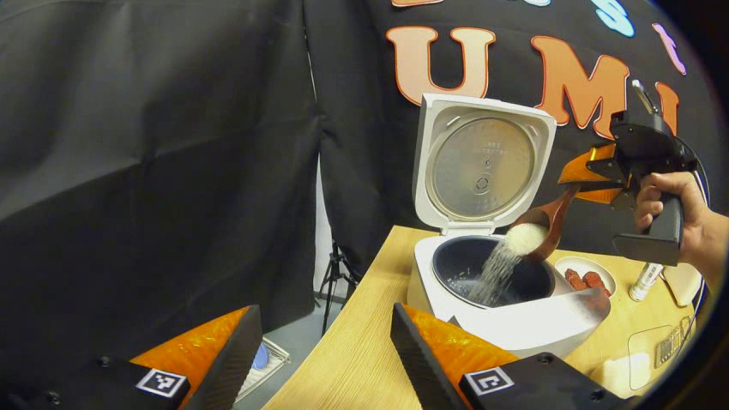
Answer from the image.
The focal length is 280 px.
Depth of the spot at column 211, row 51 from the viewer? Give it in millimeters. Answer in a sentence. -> That's 453mm.
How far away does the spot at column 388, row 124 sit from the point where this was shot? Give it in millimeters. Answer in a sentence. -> I'd estimate 902mm.
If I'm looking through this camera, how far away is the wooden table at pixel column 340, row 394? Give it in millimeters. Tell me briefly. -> 295mm from the camera.
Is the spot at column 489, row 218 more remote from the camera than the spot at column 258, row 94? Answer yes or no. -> no
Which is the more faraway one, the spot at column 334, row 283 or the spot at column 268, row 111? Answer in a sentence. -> My answer is the spot at column 334, row 283.
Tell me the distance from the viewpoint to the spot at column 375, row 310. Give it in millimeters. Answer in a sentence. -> I'd estimate 492mm.
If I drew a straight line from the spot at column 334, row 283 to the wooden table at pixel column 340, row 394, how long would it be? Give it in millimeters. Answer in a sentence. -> It comes to 990mm.
